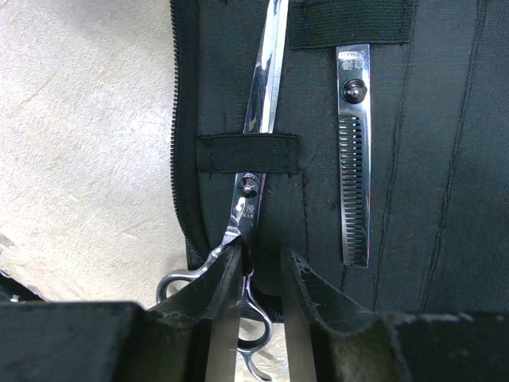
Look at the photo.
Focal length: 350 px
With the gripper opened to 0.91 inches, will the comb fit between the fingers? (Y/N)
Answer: Y
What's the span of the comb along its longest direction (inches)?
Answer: 3.4 inches
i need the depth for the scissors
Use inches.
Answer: 5.2 inches
